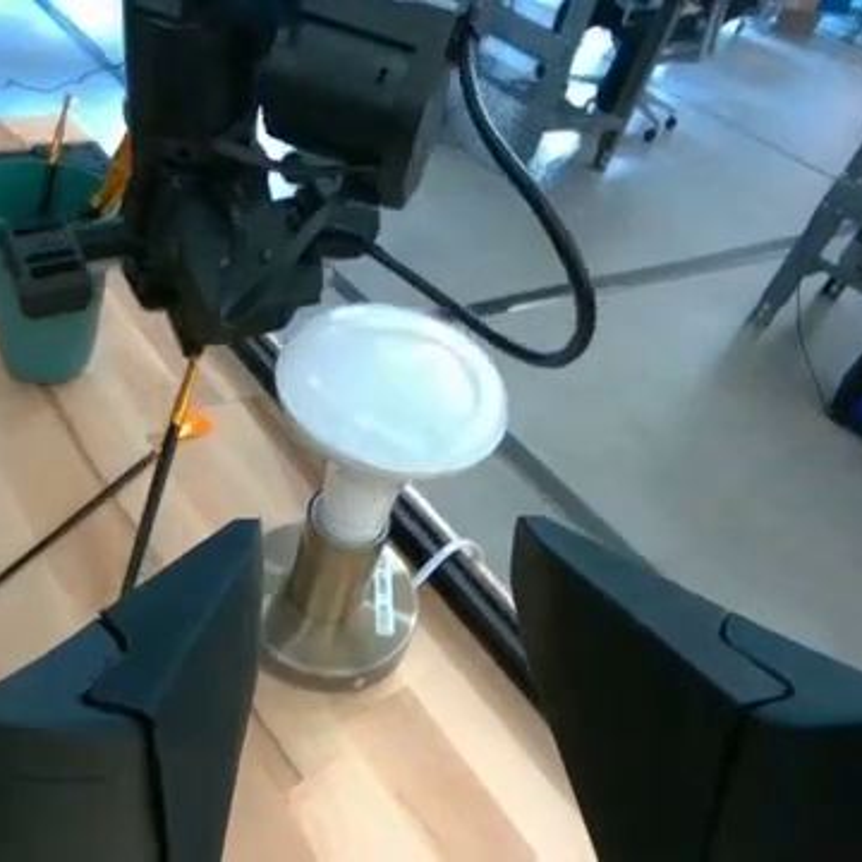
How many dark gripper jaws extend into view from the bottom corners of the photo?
Two jaws
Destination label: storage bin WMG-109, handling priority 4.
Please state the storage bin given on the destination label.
The storage bin given on the label is WMG-109.
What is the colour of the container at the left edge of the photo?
The container is teal green.
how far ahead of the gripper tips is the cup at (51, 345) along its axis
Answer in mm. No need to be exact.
376mm
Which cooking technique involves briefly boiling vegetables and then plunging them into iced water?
Blanching
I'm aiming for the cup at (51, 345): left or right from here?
left
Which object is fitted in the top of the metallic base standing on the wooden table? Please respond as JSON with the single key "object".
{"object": "light bulb"}
